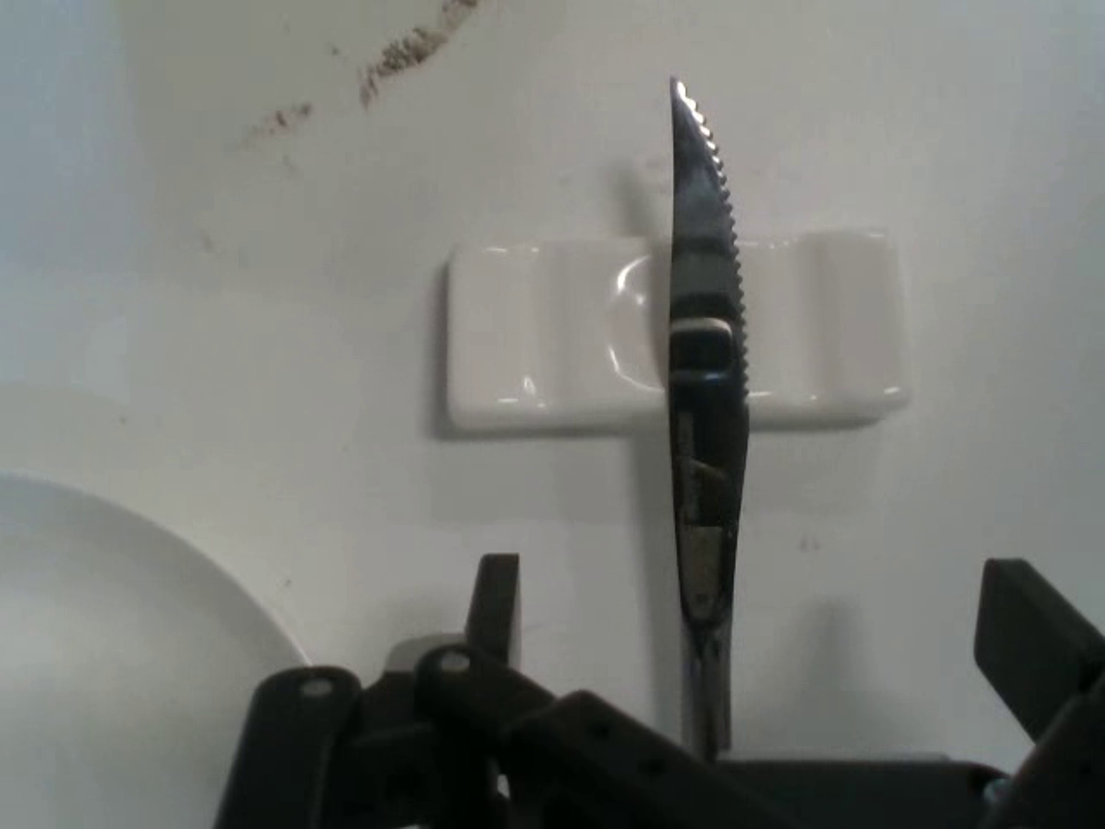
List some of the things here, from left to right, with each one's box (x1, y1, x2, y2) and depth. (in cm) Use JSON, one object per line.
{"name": "white plate", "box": [0, 475, 304, 829], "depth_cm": 23.4}
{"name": "white plate", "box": [447, 230, 910, 432], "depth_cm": 23.6}
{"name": "serrated metal knife", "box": [668, 78, 749, 760], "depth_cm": 23.3}

